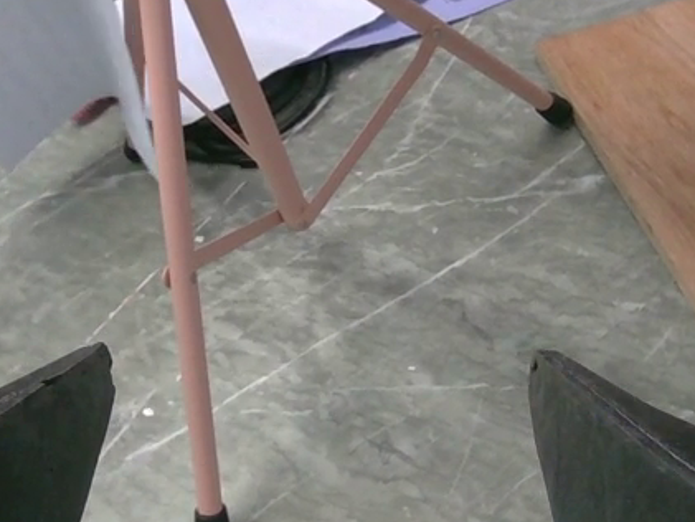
More than 1000 mm between the camera and the spot at x=623, y=65? nope
At what distance from the camera does the spot at x=583, y=40 appear, in millimetres? Reply in plain English. Close to 561 mm.
Depth to the spot at x=147, y=233, please. Report lengths in millimetres. Reply in plain English. Roughly 561 mm.
How do the spot at x=319, y=56 and the spot at x=75, y=466 compare, which is closer to the camera? Reply in plain English. The spot at x=75, y=466 is closest.
